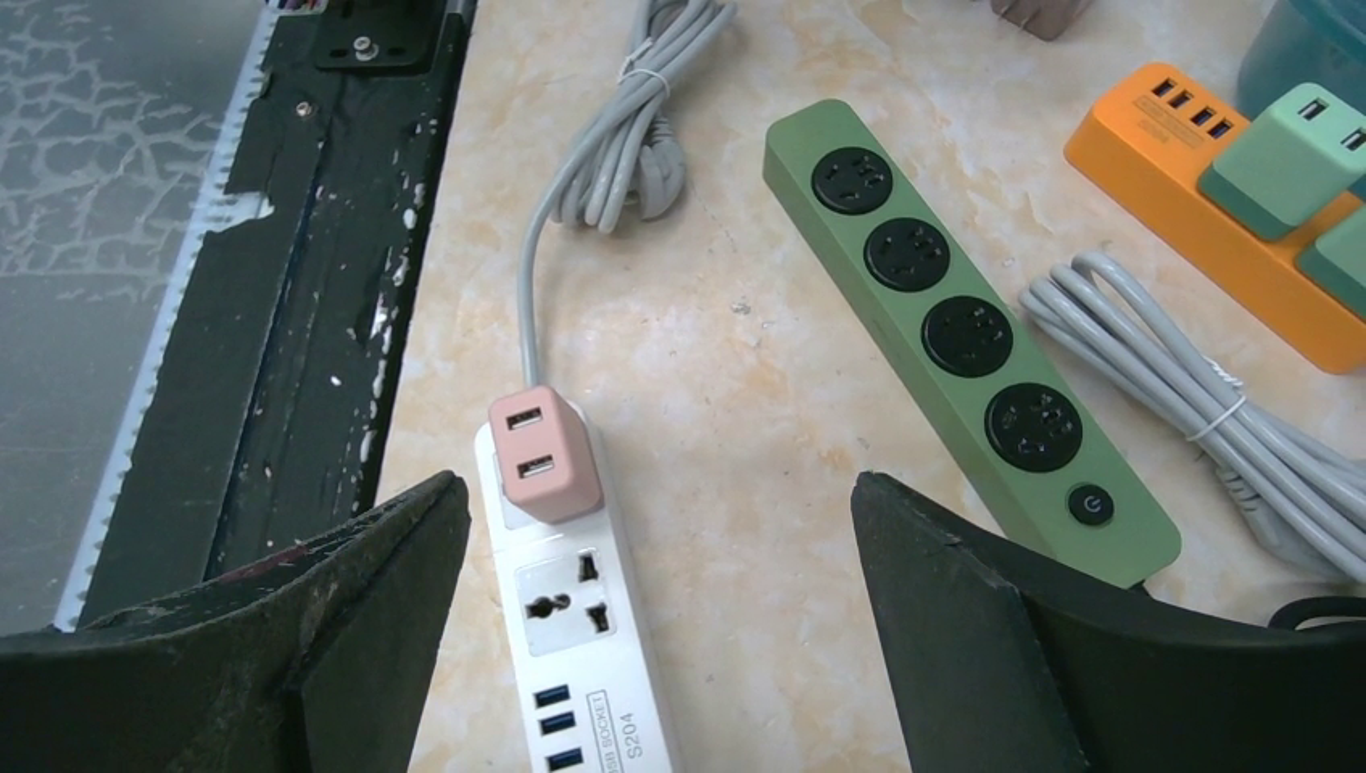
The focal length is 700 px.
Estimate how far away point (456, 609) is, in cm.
29.6
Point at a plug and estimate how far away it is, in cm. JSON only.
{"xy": [553, 487], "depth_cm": 23.2}
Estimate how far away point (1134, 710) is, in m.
0.060
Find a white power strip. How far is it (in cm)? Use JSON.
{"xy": [595, 715], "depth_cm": 24.8}
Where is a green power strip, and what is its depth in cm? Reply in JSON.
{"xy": [1073, 508], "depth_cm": 25.9}
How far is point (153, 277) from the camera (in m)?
0.362
